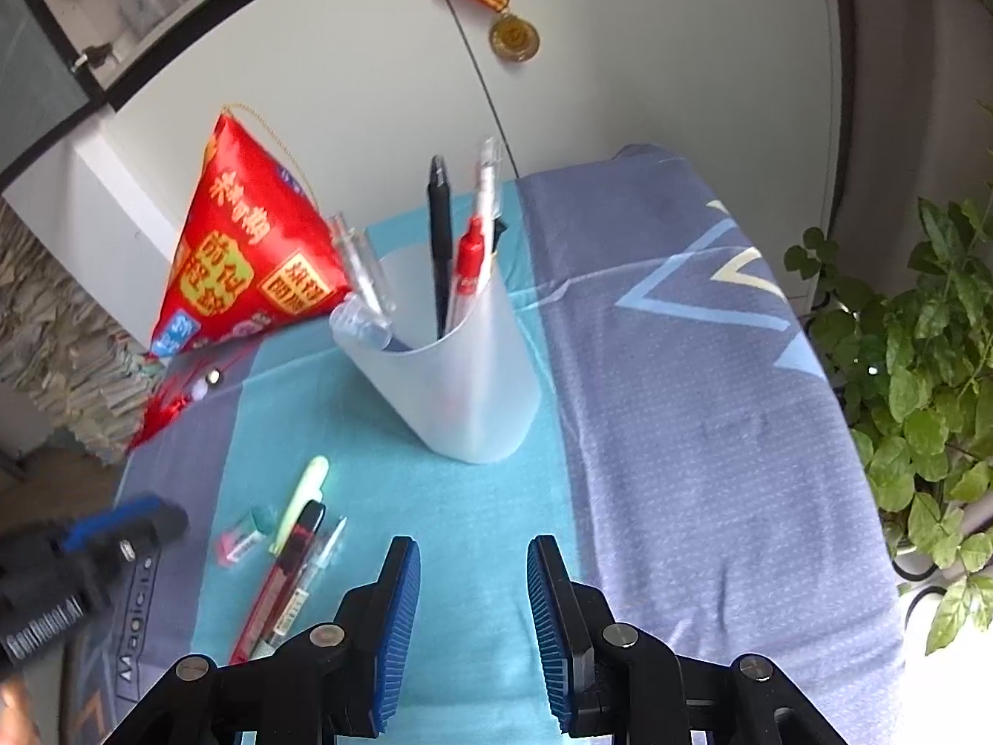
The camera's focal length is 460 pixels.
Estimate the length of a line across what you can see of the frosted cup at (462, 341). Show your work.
Physical size: about 7.2 cm
Edge pixels: (391, 405), (509, 301)
Apparent size = sqrt((509 - 391)^2 + (405 - 301)^2) = 157 px
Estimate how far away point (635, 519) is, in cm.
19.8
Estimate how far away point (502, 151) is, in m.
0.55
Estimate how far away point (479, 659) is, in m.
0.19
